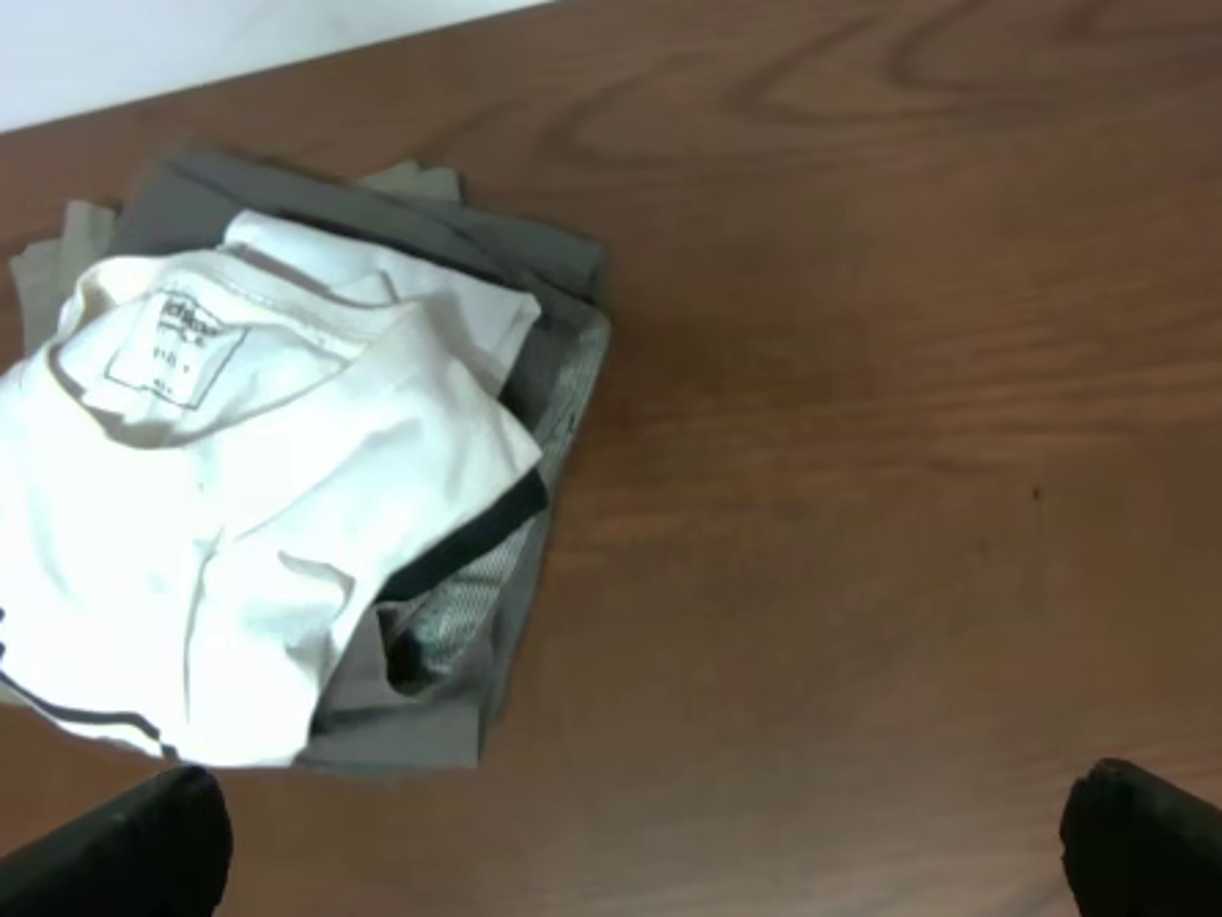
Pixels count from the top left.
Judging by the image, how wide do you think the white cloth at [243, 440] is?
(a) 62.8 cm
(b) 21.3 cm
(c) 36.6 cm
(b) 21.3 cm
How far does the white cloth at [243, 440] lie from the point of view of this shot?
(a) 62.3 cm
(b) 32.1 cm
(b) 32.1 cm
